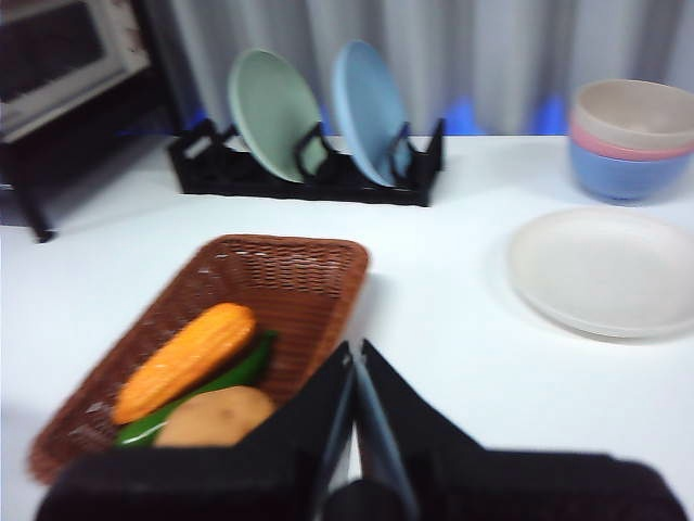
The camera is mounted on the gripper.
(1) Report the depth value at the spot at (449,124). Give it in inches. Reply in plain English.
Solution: From where the picture was taken, the spot at (449,124) is about 33.2 inches away.
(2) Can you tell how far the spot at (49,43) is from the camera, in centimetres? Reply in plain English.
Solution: From where the picture was taken, the spot at (49,43) is about 68.0 centimetres away.
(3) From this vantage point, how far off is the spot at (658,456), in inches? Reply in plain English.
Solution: From the lens, the spot at (658,456) is about 14.2 inches away.
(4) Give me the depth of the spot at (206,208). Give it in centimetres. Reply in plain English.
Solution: The spot at (206,208) appears at a camera distance of 72.8 centimetres.
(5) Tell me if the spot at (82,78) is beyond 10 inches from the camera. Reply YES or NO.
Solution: YES
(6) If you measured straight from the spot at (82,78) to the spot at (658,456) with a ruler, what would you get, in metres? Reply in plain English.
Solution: As the crow flies, the spot at (82,78) to the spot at (658,456) is 0.849 metres.
